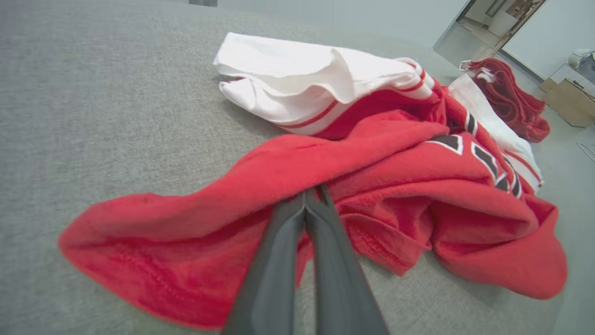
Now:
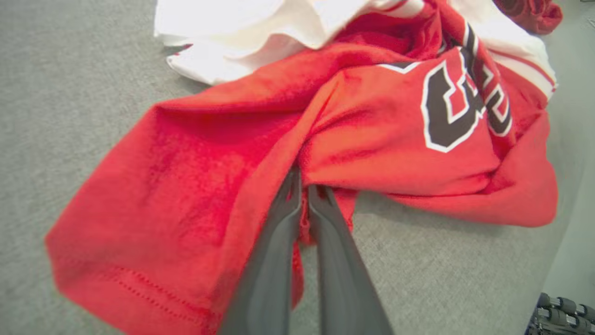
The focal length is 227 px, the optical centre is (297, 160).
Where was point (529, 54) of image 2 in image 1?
[519, 151]
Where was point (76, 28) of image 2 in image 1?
[148, 43]
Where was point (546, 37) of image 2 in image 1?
[536, 145]
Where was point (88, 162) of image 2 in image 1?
[125, 145]
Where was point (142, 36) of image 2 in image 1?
[200, 63]
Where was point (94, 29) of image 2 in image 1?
[162, 48]
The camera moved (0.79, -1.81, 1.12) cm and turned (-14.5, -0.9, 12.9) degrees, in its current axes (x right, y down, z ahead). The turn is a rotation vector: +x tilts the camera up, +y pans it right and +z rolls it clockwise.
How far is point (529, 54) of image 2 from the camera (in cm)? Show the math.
In image 1: (519, 151)
Lens distortion: too large to triangulate
Estimated depth: about 18.0 cm
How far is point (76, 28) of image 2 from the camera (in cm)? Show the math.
In image 1: (148, 43)
Lens distortion: too large to triangulate
Estimated depth: about 14.1 cm
